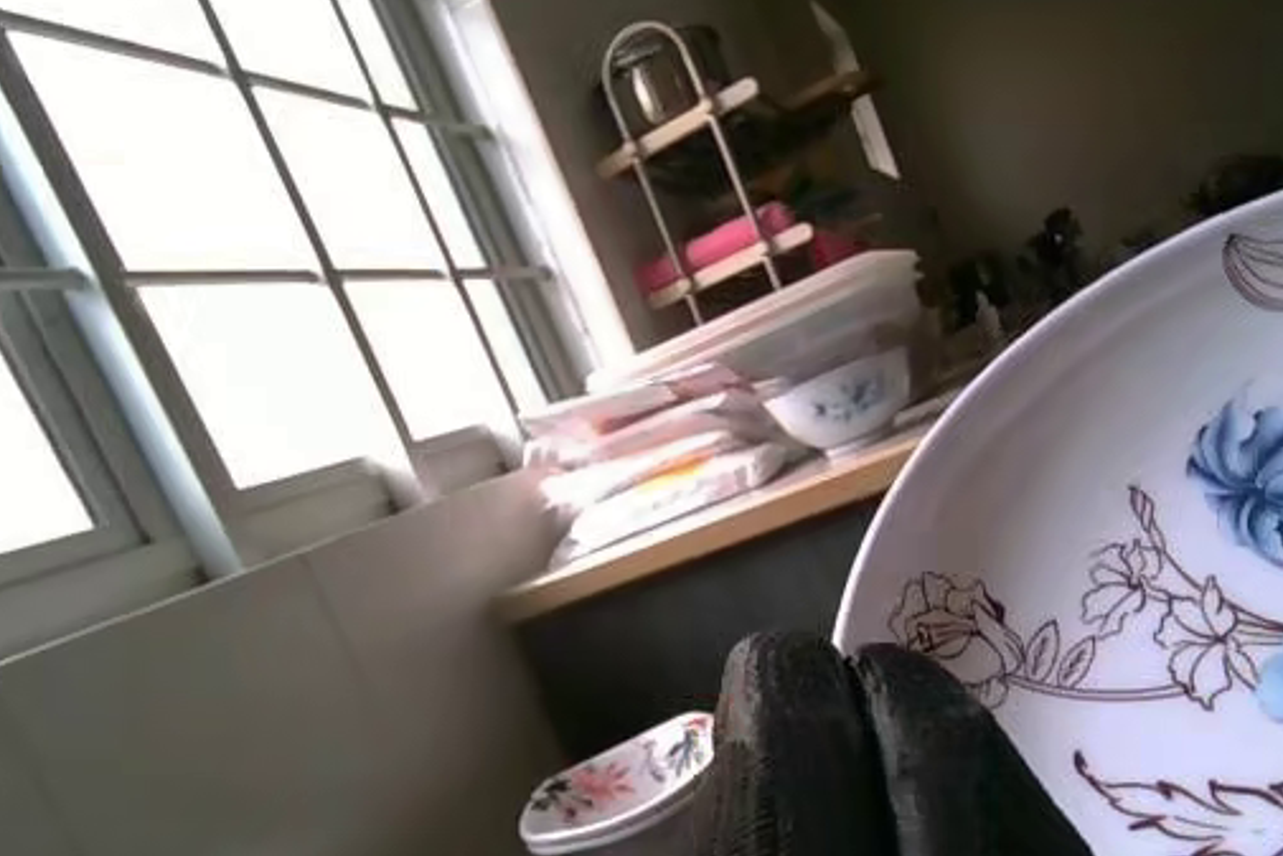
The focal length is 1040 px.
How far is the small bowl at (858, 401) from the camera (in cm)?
76.3
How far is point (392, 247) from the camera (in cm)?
94.7
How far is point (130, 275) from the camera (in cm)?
66.8
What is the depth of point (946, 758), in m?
0.07
